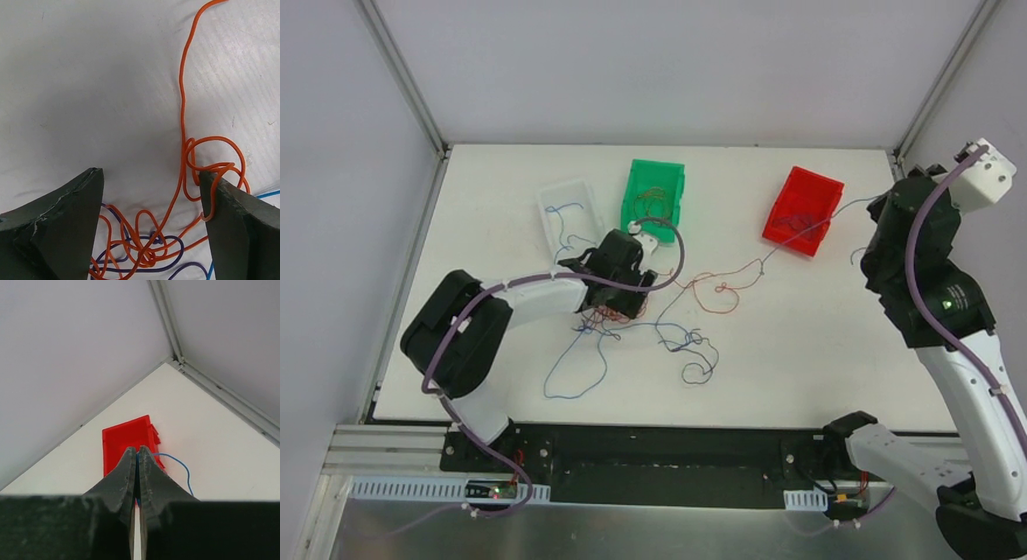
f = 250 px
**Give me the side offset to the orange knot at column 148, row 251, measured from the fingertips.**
left: 0.002 m

